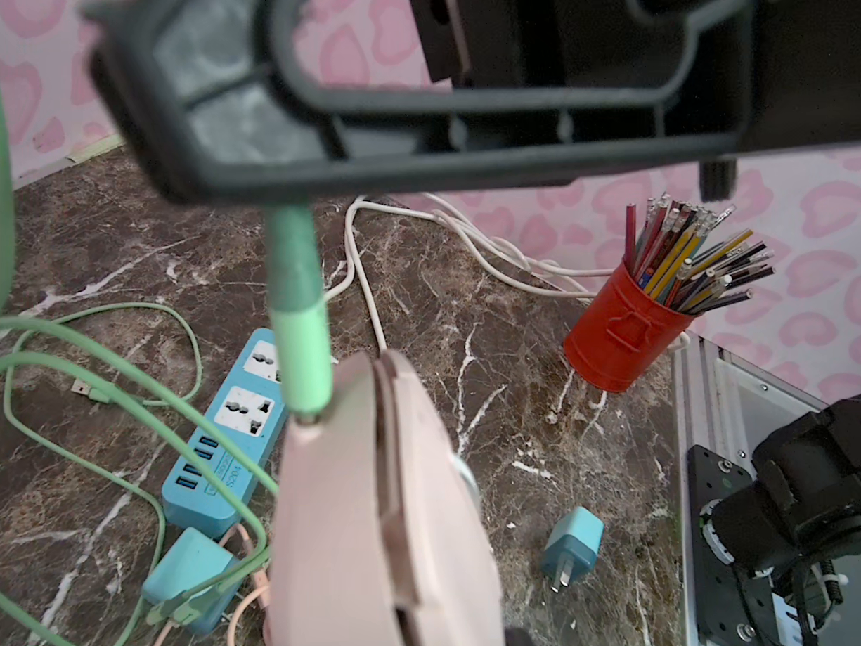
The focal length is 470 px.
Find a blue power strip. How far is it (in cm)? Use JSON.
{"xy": [247, 408], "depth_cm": 35.3}
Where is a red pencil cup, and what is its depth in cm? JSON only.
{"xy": [626, 329], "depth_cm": 48.5}
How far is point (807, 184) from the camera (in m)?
0.531
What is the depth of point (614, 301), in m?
0.487
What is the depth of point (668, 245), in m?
0.430
